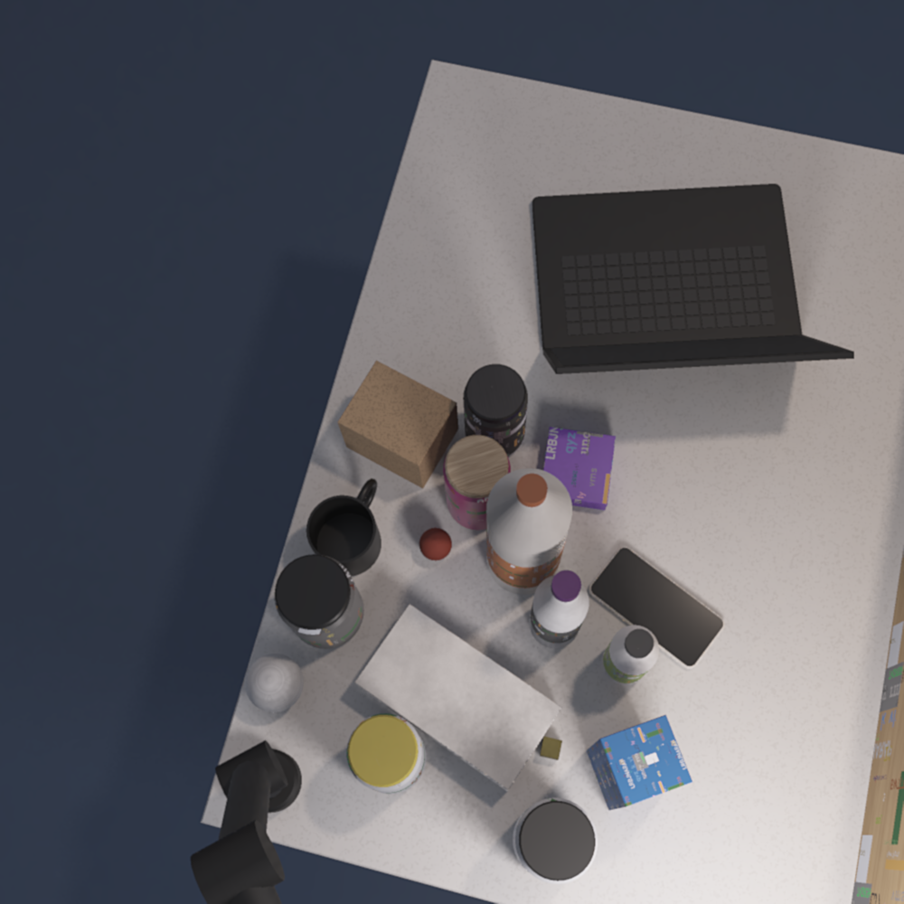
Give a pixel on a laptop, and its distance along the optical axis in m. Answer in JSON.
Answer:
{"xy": [668, 280], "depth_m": 1.552}

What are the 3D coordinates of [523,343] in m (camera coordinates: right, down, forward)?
(0.092, -0.138, 1.545)

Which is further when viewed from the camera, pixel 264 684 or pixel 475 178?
pixel 475 178

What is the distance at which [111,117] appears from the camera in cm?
259.4

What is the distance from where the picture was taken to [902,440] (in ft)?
4.894

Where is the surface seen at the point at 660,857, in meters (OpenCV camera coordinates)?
(0.234, 0.454, 1.352)

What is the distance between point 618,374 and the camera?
5.015ft

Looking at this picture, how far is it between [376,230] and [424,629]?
1.294 meters

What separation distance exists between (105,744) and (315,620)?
3.488ft

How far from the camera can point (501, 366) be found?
1.379 m

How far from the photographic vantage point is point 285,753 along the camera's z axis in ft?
4.486

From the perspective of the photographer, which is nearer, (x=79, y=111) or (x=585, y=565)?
(x=585, y=565)

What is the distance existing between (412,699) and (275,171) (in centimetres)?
150.1

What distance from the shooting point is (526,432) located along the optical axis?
1.509 meters

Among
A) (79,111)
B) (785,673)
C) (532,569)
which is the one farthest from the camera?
(79,111)

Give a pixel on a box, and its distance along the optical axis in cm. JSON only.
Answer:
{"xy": [458, 697], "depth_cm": 136.5}

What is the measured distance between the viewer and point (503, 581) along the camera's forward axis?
1.412 meters

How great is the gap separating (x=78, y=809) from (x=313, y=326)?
1011mm

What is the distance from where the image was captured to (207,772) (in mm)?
2172
